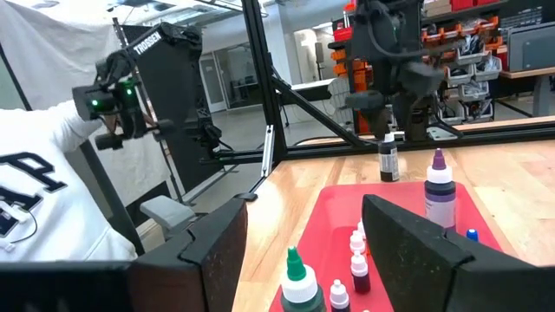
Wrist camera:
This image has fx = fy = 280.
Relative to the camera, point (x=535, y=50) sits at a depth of 53.4 inches.
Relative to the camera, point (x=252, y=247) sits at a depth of 17.1 inches.
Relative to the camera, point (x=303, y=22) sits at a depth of 137.9 inches.
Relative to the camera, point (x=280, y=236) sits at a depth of 17.6 inches.
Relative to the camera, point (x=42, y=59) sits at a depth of 49.9 inches.
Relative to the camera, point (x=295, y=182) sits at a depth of 24.7 inches.
